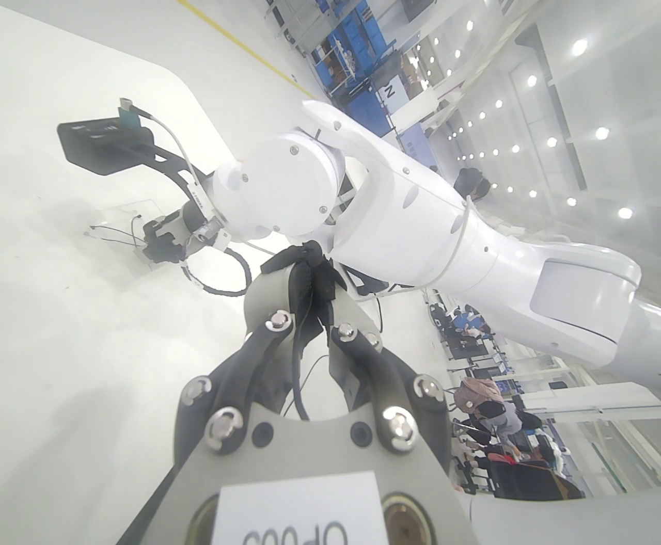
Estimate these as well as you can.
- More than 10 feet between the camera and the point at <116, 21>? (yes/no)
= no
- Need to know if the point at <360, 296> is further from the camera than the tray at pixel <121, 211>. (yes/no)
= yes
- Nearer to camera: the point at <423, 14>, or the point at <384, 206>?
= point at <384, 206>
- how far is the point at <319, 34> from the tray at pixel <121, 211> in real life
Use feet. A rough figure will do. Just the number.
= 20
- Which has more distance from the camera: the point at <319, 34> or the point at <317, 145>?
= point at <319, 34>
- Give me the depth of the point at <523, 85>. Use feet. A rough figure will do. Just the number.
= 15
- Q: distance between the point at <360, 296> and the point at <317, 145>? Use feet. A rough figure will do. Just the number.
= 9
